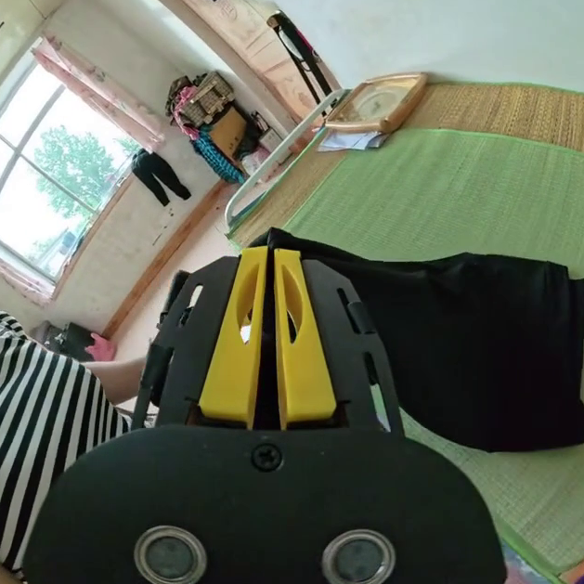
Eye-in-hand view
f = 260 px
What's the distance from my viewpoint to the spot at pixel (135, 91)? 220.4 cm
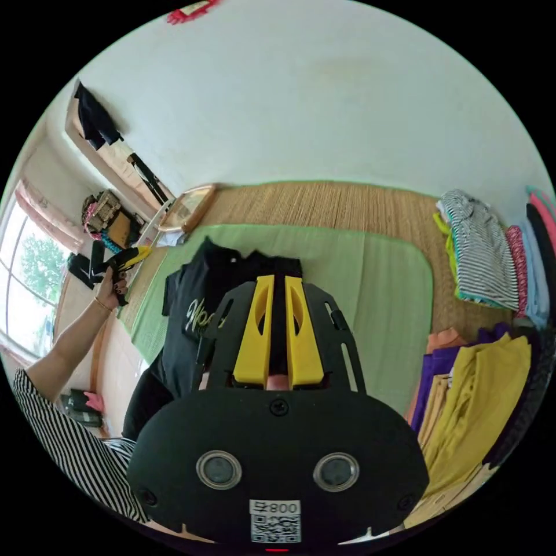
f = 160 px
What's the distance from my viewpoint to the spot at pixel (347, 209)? 54.1 cm
